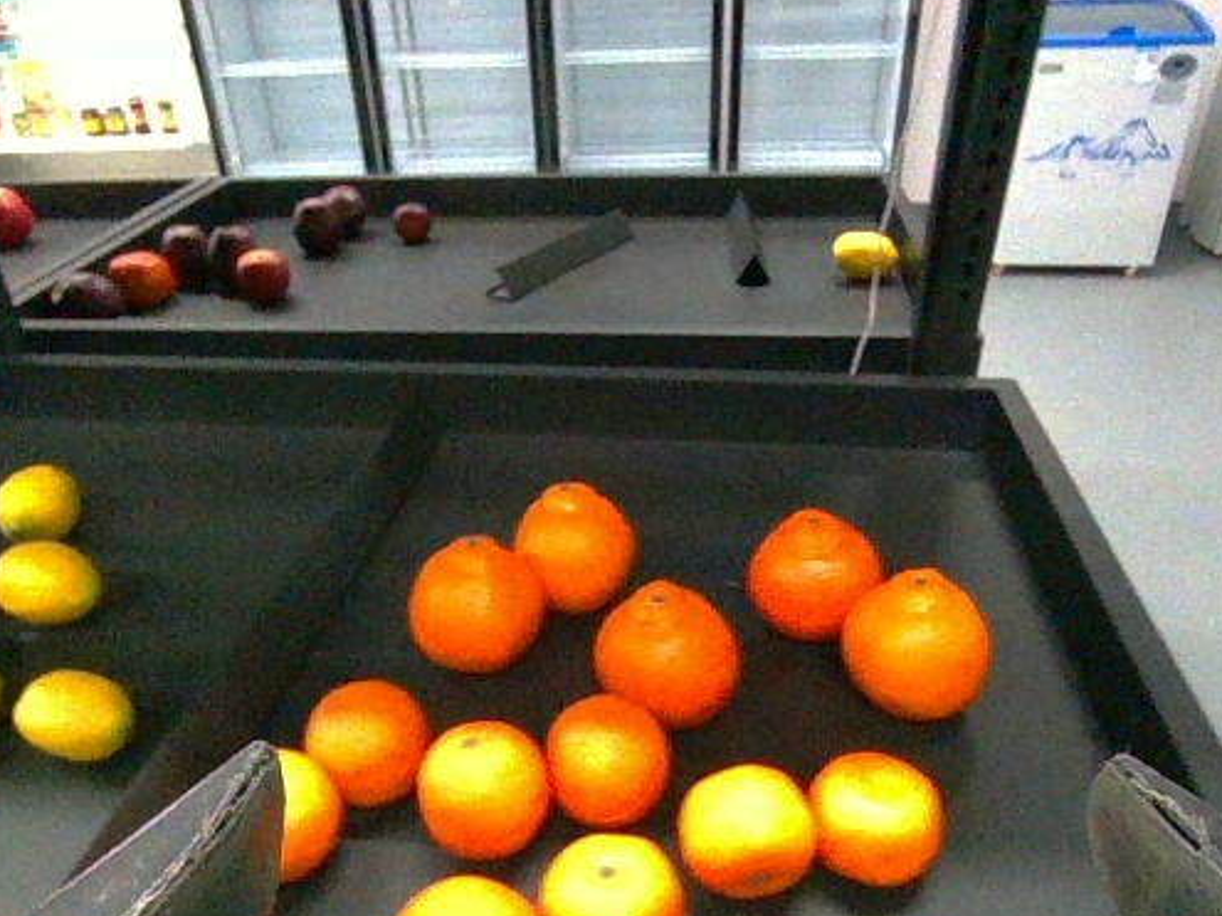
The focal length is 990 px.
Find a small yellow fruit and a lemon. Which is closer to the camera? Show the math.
Small yellow fruit: pixel (38, 504), depth ≈ 87.0 cm
Lemon: pixel (43, 578), depth ≈ 76.7 cm
Comparison: 76.7 < 87.0
Closer to the camera: lemon
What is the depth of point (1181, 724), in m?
0.570
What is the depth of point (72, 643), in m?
0.762
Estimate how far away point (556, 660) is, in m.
0.730
